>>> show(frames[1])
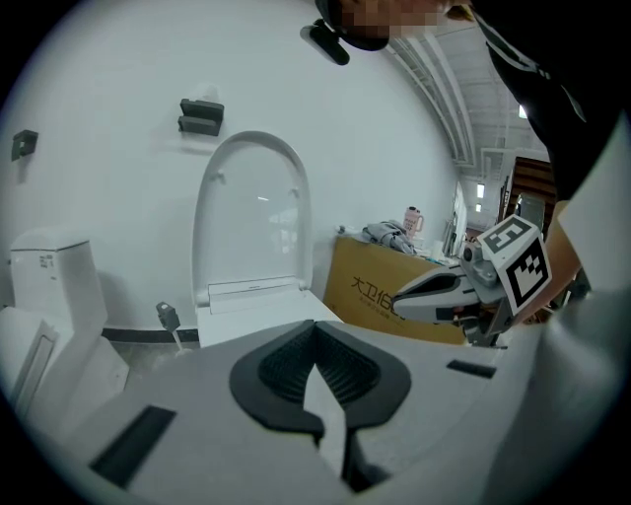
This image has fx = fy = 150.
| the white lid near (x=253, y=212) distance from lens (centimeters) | 43 |
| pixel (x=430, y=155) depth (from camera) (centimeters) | 130 |
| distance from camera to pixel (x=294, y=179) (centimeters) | 50 |
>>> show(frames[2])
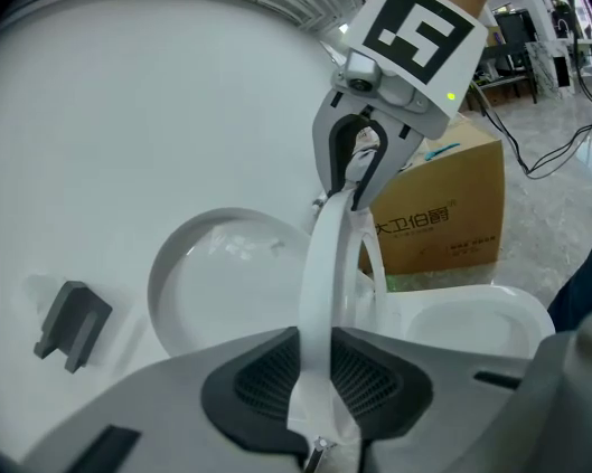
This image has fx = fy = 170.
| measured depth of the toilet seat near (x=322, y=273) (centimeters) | 11 |
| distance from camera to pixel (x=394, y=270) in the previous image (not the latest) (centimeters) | 58 |
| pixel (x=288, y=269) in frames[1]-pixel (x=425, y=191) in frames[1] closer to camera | pixel (x=288, y=269) in frames[1] |
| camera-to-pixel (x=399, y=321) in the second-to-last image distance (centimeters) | 54 |
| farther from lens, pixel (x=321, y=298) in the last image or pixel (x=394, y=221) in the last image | pixel (x=394, y=221) in the last image |
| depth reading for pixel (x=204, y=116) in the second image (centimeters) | 53 |
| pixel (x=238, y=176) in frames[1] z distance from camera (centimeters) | 39 |
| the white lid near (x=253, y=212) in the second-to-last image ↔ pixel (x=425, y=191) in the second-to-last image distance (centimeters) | 185 |
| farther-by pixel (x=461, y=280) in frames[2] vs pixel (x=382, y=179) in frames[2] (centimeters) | 47 |
